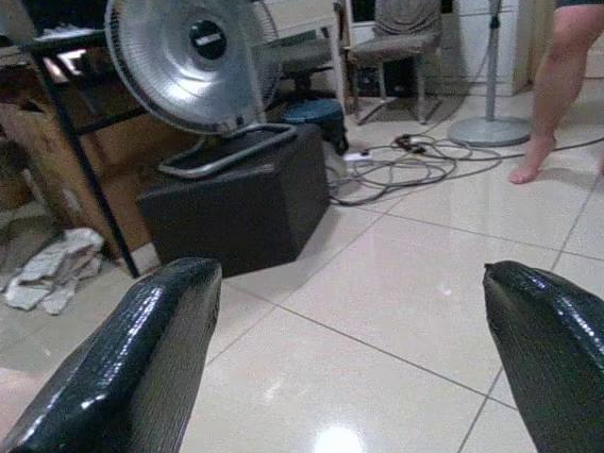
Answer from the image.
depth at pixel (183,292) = 7.7 centimeters.
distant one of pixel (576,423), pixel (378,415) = Pixel (378,415).
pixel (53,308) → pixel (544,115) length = 150.1 centimeters.
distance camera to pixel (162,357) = 6.8 centimeters.
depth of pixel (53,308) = 118.4 centimeters.
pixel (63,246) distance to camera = 129.5 centimeters.
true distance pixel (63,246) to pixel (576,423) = 143.7 centimeters.
